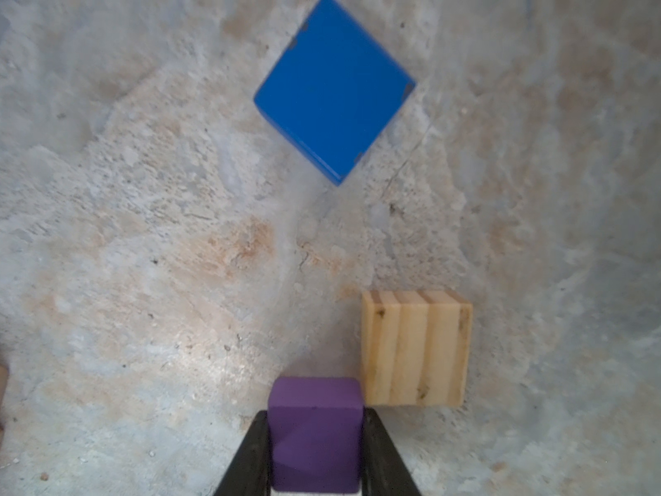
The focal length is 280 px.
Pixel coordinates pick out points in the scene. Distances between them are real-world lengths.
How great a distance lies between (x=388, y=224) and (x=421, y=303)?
26mm

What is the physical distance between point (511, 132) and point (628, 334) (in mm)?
75

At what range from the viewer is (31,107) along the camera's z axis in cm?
8.6

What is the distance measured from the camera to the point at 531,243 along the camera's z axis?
0.093 metres

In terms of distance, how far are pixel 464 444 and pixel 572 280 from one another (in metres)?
0.065

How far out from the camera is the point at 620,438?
0.101 m

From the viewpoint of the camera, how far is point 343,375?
0.097 m

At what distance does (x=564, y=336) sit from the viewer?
9.6cm

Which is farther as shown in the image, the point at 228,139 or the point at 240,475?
the point at 228,139

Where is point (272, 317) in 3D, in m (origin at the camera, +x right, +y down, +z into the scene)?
(-0.020, 0.023, 0.094)

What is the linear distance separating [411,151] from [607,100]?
2.24 inches

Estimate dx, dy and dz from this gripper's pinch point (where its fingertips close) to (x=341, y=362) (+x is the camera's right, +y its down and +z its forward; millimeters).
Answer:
(10, -19, 6)

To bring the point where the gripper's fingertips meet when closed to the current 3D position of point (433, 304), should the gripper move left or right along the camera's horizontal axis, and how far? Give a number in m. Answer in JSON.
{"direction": "right", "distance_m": 0.035}

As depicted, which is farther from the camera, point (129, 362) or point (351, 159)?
point (129, 362)

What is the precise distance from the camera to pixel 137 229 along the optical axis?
0.090m

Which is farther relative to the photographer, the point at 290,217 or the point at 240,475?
the point at 290,217

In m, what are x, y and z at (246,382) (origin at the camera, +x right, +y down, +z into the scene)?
(-0.031, 0.046, 0.096)

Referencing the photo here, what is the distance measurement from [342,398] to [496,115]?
93 mm

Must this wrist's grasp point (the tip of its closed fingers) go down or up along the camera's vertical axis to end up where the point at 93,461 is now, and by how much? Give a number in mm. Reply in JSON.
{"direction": "down", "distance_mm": 22}

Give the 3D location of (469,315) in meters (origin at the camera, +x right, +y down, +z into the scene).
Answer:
(0.039, 0.018, 0.080)

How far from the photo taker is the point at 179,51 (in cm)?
8.5

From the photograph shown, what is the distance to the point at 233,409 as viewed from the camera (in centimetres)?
9.7

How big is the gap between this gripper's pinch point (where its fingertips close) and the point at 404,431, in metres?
0.035

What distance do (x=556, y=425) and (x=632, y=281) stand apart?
0.052m

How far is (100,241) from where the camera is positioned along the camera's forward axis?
3.56 inches
